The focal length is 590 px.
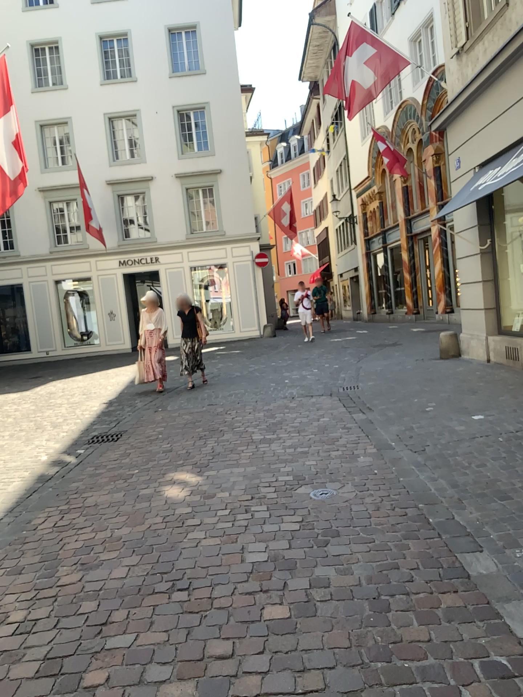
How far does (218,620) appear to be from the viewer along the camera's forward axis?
7.96 ft

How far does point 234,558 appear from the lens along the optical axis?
3.02m

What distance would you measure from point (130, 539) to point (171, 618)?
99cm

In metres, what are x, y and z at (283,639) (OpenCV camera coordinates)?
(0.08, 1.13, 2.26)

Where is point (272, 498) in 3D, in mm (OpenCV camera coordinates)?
(65, 1006, 3881)

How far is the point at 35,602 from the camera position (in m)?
2.81

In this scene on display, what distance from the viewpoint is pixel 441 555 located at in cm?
288

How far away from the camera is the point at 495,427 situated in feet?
16.3

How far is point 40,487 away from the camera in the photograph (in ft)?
16.0

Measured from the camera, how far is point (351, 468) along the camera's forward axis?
4.39 m

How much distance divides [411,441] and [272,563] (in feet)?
7.73

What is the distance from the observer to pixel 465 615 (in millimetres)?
2350

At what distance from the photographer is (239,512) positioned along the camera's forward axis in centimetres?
368

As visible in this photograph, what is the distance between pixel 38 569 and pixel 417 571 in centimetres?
199

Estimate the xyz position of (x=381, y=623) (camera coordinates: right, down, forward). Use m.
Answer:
(0.47, 1.10, 2.33)
